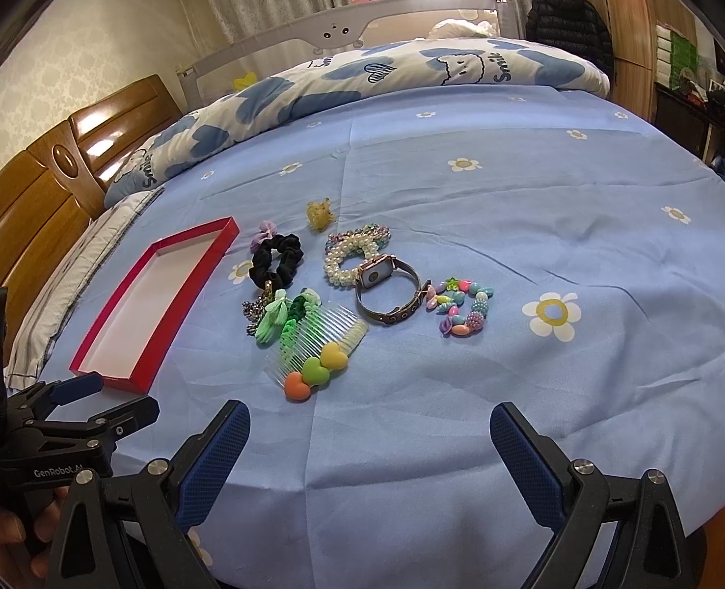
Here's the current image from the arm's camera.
> How much distance separates the camera from point (x=394, y=295)? No need to be exact. Answer in a sentence.
The range from the camera to point (x=394, y=295) is 26 cm.
> Estimate depth: point (x=231, y=221). No need to be exact. Answer in a sentence.
The distance from the camera to point (x=231, y=221) is 42 cm.
> Checking: how far is point (x=165, y=307) from my camera right now? No need to be exact. Answer in a sentence.
Point (x=165, y=307) is at a depth of 35 cm.
> Say whether point (x=539, y=418) sits closer to the lens than point (x=275, y=447) does.
Yes
> Is the separation between point (x=439, y=85) and the camera under 56 cm?
No
> what depth is point (x=394, y=524) at
No need to be exact. Answer in a sentence.
The camera sees point (x=394, y=524) at a depth of 13 cm.
